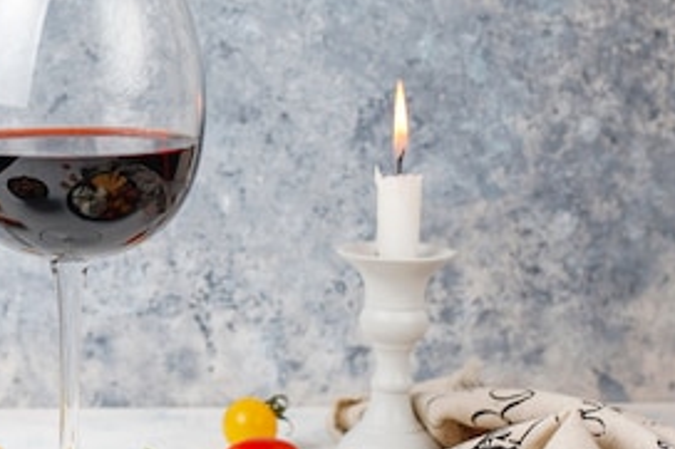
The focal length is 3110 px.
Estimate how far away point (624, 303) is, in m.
1.441
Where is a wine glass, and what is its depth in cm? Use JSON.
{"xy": [68, 152], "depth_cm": 114.5}
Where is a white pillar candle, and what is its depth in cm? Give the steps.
Pixel: (398, 194)
Edges: (398, 259), (400, 83)
Size in the image = sqrt((400 - 398)^2 + (259 - 83)^2) = 176 px
Real size ≈ 7.1 cm
Distance = focal length * real size / size in the image = 3110 * 7.1 / 176 = 125.5 cm
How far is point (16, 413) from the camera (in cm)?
142.8
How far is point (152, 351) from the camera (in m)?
1.440
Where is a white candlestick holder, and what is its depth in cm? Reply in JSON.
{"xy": [390, 363], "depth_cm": 127.8}
